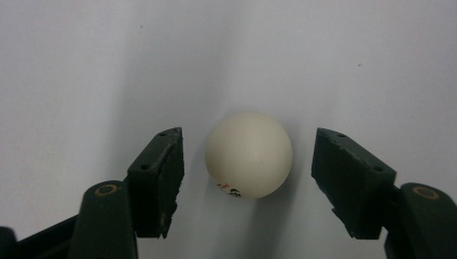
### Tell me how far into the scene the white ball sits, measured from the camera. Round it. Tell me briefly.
It's about 9 cm away.

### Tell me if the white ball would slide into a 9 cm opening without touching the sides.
yes

